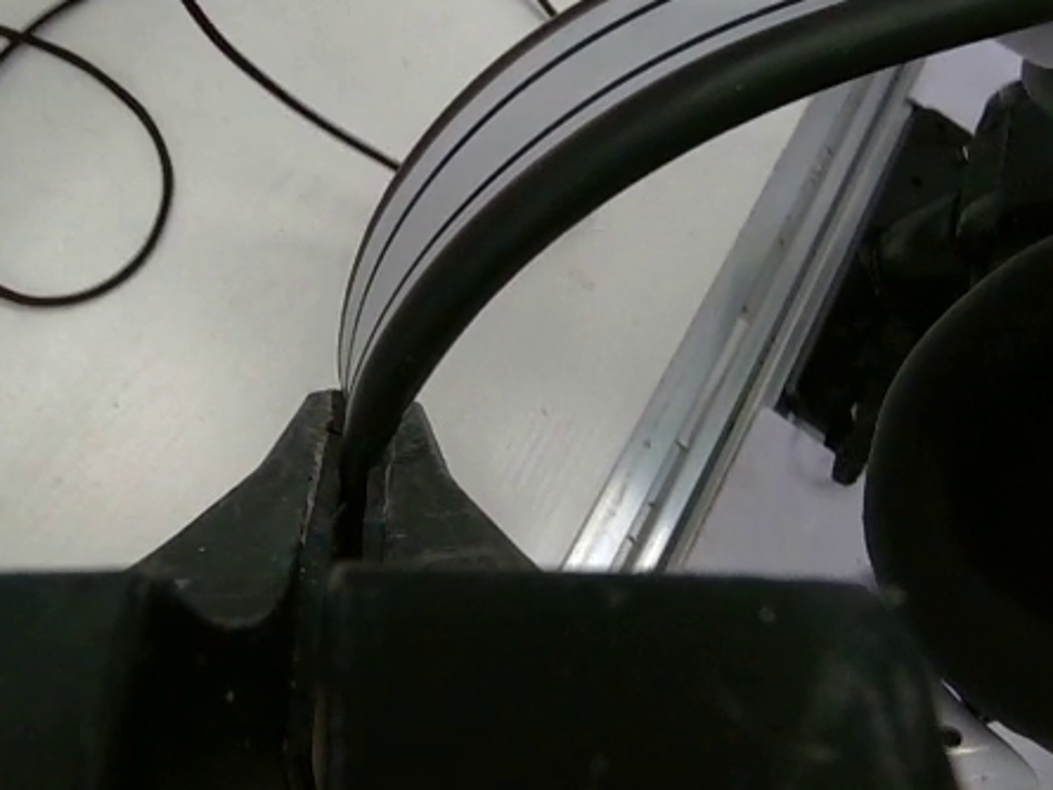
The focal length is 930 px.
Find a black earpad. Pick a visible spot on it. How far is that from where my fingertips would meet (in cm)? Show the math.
Where the fingertips would meet: pixel (369, 421), depth ≈ 14.9 cm
Black earpad: pixel (1023, 467), depth ≈ 16.3 cm
Ahead = object depth − fingertip depth = 16.3 − 14.9 = 1.4 cm
Right of the fingertips ≈ 11.6 cm
Down from the fingertips ≈ 1.0 cm
Distance = √(ahead² + right² + down²) = √(1.4² + 11.6² + 1.0²) = 11.7 cm
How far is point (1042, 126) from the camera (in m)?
0.36
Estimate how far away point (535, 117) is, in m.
0.10
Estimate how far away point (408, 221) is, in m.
0.11
